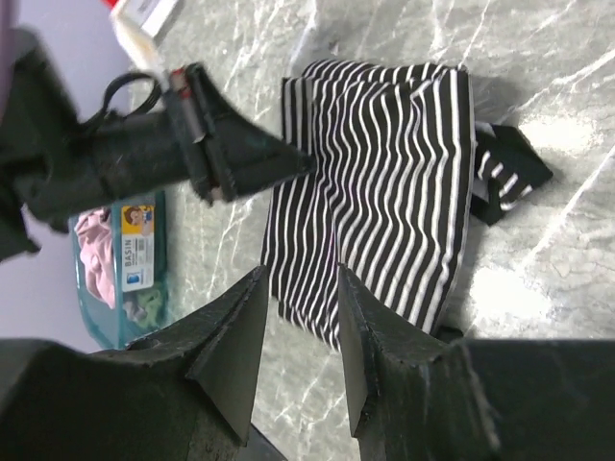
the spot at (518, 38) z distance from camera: 21.1 cm.
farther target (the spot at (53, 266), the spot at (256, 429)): The spot at (53, 266).
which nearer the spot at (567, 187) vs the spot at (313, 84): The spot at (567, 187).
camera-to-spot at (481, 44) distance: 22.6 cm.
